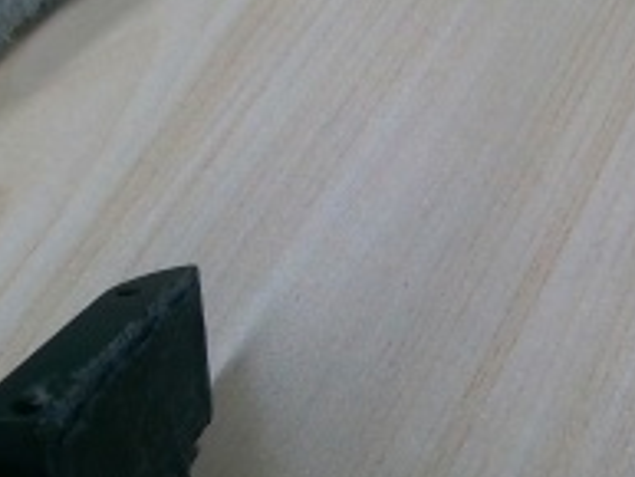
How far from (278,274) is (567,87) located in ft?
0.212

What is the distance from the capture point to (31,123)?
0.140m

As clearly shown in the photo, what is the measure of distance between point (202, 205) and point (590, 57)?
78mm

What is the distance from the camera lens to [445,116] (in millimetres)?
130

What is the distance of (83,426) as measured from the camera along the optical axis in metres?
0.066

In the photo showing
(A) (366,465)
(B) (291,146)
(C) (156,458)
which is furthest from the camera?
(B) (291,146)

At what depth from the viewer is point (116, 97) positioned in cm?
14.1

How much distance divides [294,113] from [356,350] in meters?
0.048

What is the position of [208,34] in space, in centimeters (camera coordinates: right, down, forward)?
(-2.1, -4.0, 14.7)

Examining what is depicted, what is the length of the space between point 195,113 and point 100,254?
0.104 ft

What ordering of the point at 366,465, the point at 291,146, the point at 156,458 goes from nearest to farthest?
the point at 156,458
the point at 366,465
the point at 291,146

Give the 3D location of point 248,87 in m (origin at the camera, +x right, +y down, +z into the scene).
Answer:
(-0.012, -0.028, 0.139)

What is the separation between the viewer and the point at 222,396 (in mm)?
109

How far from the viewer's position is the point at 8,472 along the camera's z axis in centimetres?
6.4

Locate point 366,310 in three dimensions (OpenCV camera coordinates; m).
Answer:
(0.008, 0.012, 0.113)

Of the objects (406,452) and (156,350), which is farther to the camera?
(406,452)

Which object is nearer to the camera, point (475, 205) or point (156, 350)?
point (156, 350)

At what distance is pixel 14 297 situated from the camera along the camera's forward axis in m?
0.122

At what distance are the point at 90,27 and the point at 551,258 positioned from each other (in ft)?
0.332

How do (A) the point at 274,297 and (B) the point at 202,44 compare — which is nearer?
(A) the point at 274,297

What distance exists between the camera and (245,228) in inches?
4.85

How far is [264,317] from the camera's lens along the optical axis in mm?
114
